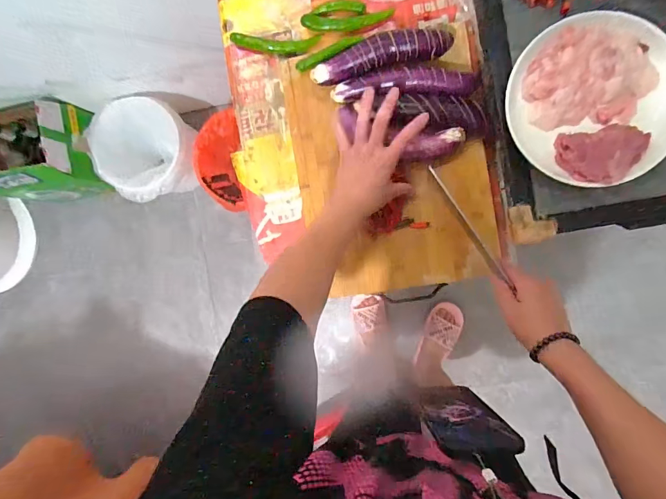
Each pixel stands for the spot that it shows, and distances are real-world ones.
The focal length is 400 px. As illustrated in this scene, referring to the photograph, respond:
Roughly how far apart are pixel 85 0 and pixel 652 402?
2010mm

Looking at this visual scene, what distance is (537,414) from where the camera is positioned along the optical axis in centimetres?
122.0

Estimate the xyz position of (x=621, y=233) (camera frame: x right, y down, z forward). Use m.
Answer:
(0.994, -0.056, 1.335)

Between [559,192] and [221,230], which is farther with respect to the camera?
[221,230]

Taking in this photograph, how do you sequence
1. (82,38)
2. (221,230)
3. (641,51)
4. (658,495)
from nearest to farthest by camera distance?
(658,495)
(641,51)
(82,38)
(221,230)

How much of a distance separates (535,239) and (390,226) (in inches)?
8.91

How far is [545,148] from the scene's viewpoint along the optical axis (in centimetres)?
47.2

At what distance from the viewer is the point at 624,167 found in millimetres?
450

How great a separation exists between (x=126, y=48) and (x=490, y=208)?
1.06 meters

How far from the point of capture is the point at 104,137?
1.15m

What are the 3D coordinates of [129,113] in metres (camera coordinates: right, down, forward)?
(-0.602, -0.403, 1.193)

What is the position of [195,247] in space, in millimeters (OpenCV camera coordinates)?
(-496, -8, 1446)

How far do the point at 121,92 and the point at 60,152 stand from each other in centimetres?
23.5

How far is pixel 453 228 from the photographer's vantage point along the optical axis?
24.56 inches

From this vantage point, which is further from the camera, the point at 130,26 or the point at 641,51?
the point at 130,26

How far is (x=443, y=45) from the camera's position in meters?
0.57

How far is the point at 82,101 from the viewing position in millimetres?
1118

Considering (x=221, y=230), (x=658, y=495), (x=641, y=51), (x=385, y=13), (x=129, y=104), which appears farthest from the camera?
(x=221, y=230)

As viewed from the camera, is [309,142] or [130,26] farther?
[130,26]

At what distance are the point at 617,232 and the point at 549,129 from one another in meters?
1.14

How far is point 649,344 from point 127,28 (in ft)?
6.10

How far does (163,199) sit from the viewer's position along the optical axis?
1397 mm

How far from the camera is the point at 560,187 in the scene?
491 mm
